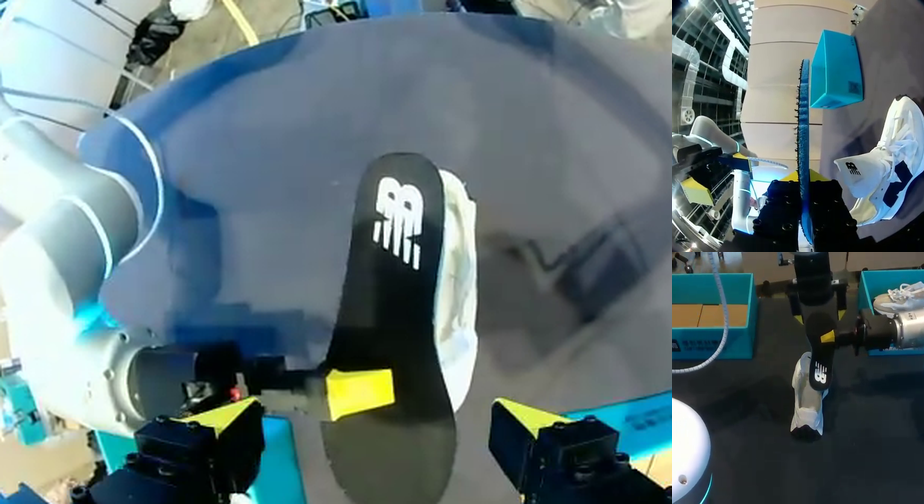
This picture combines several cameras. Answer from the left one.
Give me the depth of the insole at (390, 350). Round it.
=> About 18 centimetres
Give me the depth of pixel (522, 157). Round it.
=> About 37 centimetres
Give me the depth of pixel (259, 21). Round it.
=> About 146 centimetres
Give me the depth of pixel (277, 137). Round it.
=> About 47 centimetres
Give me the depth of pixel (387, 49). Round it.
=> About 43 centimetres
